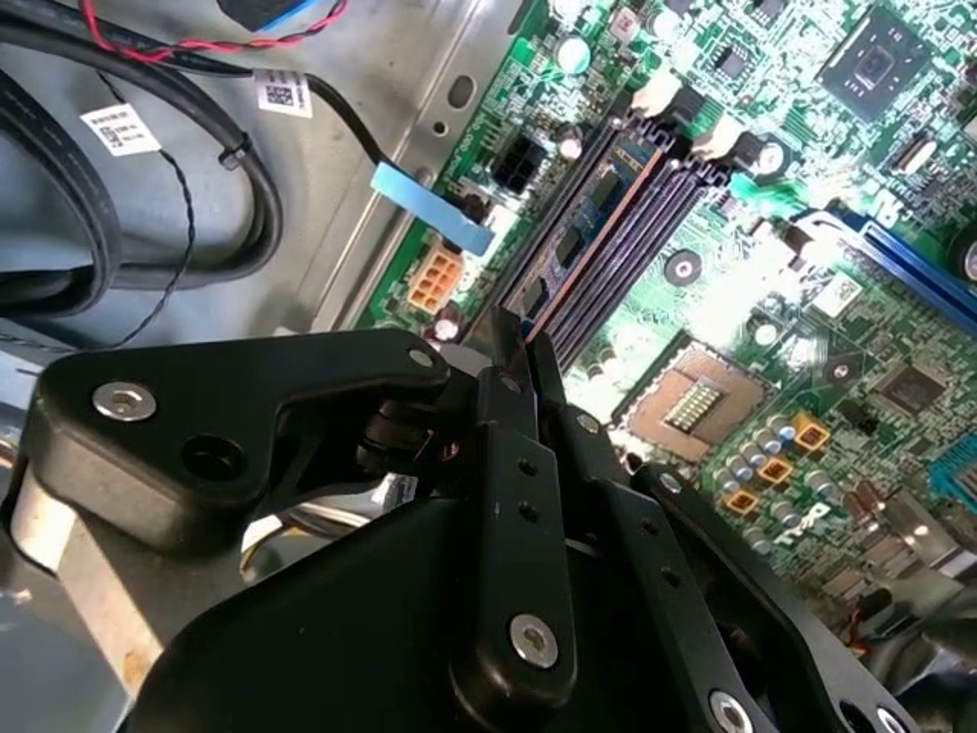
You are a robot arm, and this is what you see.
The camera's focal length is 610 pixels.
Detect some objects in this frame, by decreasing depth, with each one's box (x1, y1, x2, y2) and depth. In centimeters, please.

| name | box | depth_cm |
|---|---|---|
| red wire | [847, 609, 872, 654] | 24.3 |
| black cable | [278, 507, 354, 541] | 23.9 |
| green motherboard | [360, 0, 977, 622] | 22.2 |
| black cable | [0, 11, 282, 293] | 18.9 |
| black cable | [0, 72, 121, 318] | 17.4 |
| blue cable tab | [371, 162, 495, 257] | 16.0 |
| red wire | [79, 0, 348, 64] | 13.7 |

